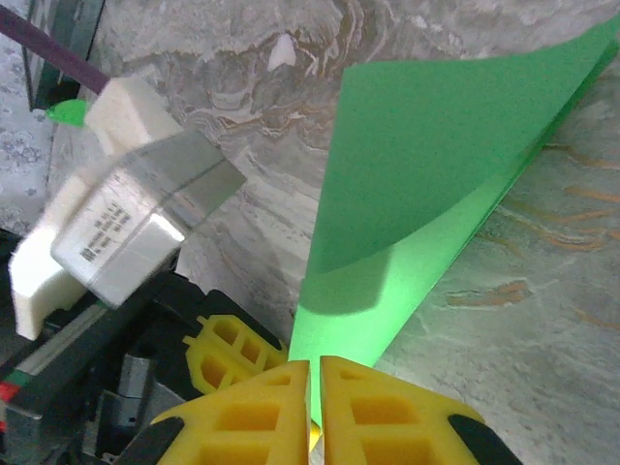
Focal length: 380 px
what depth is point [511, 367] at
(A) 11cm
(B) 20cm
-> A
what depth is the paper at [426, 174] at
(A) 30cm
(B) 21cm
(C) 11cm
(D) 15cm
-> C
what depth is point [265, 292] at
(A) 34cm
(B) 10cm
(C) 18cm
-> C
